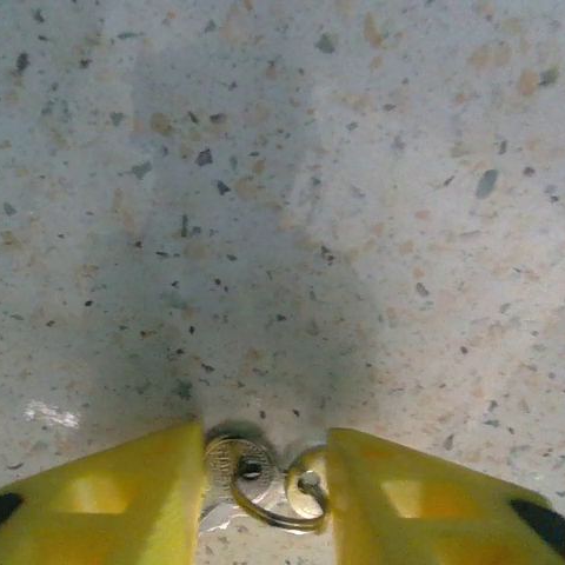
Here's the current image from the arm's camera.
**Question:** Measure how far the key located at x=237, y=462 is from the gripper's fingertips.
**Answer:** about 0.8 cm

